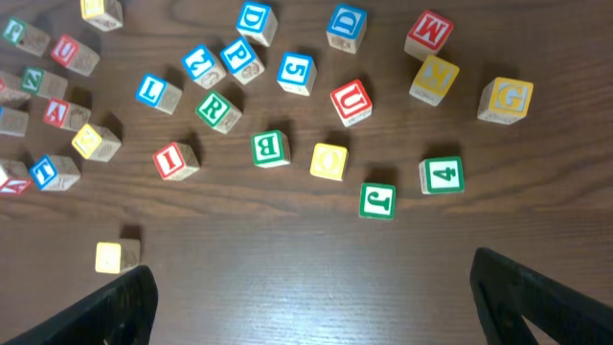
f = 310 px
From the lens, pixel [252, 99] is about 33.9 centimeters away.
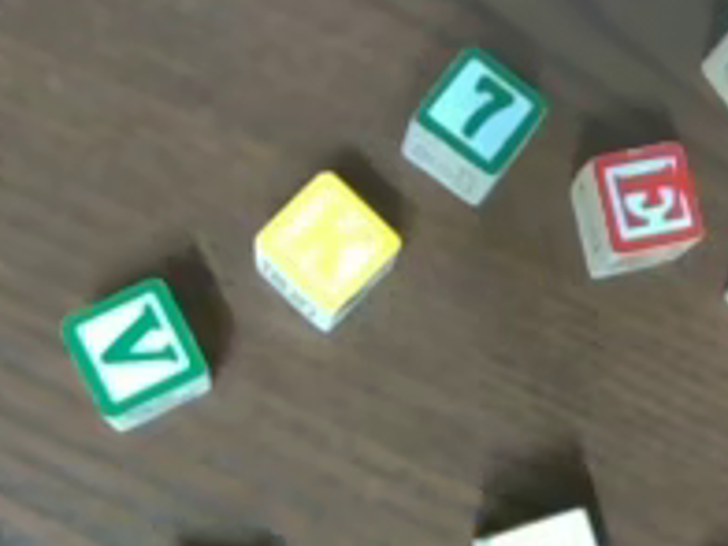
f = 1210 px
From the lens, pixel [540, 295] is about 37.5 centimeters away.
